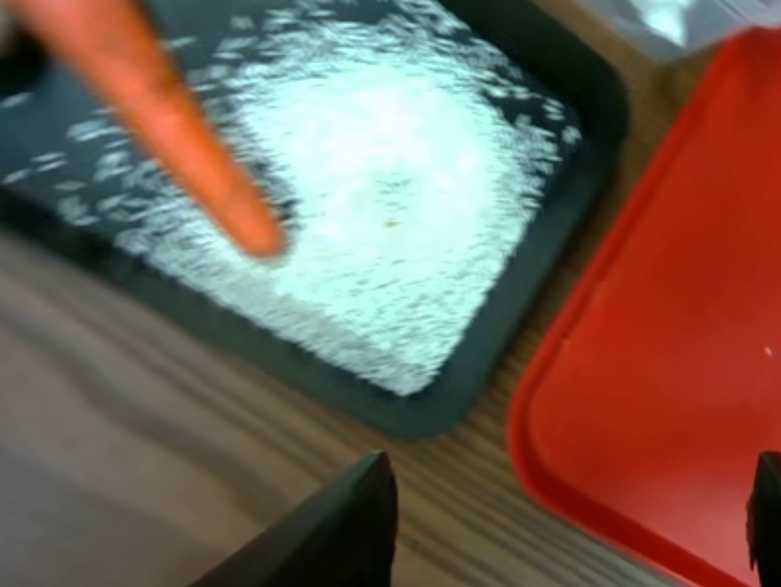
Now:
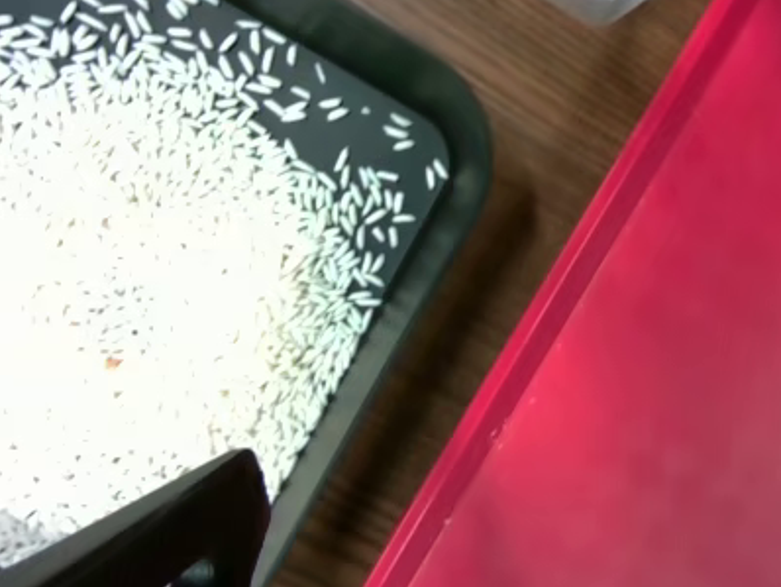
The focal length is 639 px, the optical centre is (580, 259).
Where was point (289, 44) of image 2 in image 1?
[501, 55]
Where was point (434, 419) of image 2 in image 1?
[562, 279]
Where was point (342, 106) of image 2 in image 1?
[526, 92]
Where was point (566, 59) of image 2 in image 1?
[639, 81]
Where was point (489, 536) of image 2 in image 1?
[590, 355]
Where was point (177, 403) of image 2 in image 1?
[423, 253]
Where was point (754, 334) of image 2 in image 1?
[735, 246]
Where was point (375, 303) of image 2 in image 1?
[537, 205]
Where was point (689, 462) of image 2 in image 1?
[700, 319]
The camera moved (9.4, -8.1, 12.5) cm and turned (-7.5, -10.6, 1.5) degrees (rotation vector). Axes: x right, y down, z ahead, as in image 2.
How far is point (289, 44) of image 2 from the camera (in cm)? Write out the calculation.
Same point in image 1: (501, 55)
Lens distortion: small
Without the rotation = (501, 55) rotated by (7.5, 10.6, -1.5) degrees = (612, -39)
Disparity in x = 612 - 289 = 323 px
Pixels from centre = 612 - 580 = 32 px
Depth = (focal length * move right - pixels from centre * move ahead) / disparity = (639 * 9.4 - 32 * 12.5) / 323 = (6006.6 - 400) / 323 = 5606.6 / 323 = 17.4 cm
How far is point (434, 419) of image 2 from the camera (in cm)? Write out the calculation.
Same point in image 1: (562, 279)
Lens distortion: small
Without the rotation = (562, 279) rotated by (7.5, 10.6, -1.5) degrees = (681, 194)
Disparity in x = 681 - 434 = 247 px
Pixels from centre = 681 - 580 = 101 px
Depth = (focal length * move right - pixels from centre * move ahead) / disparity = (639 * 9.4 - 101 * 12.5) / 247 = (6006.6 - 1262.5) / 247 = 4744.1 / 247 = 19.2 cm
